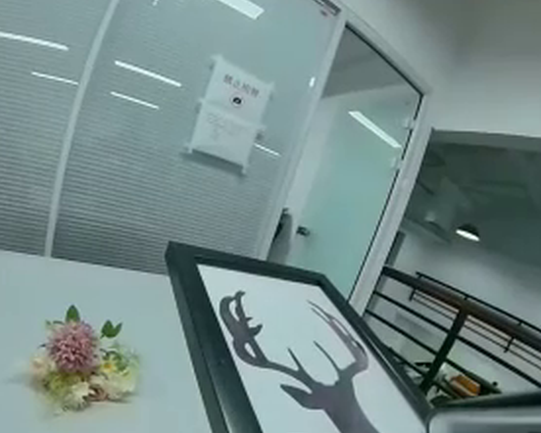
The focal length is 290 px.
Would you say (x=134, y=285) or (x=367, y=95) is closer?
(x=134, y=285)

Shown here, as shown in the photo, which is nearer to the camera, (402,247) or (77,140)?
(77,140)

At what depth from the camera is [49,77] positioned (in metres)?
1.076

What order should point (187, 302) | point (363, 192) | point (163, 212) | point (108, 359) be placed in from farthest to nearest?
point (363, 192) → point (163, 212) → point (108, 359) → point (187, 302)

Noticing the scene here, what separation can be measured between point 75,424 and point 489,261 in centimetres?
639.0

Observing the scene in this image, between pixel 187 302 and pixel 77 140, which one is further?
pixel 77 140

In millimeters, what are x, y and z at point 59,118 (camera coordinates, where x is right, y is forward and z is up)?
(-887, 1122, 463)

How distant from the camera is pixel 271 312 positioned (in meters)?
0.161

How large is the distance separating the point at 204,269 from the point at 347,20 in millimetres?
2032

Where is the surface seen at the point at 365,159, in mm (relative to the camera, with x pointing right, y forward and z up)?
(764, 2398, 475)

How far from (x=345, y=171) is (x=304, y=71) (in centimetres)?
110.8

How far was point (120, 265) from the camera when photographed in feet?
4.396

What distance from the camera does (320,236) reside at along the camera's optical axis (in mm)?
2581

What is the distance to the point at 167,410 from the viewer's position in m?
0.352

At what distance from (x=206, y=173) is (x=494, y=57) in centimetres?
220.1

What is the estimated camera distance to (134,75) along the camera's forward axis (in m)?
1.243

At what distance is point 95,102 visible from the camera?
1.185 metres

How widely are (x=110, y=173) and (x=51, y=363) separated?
113.9 cm

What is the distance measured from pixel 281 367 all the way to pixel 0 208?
1497mm

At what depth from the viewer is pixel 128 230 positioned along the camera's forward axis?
133.6 centimetres

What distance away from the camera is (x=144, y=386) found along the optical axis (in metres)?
0.387

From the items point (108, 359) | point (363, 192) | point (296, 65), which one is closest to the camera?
point (108, 359)

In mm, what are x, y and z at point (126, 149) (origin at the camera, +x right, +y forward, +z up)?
(-643, 1281, 322)
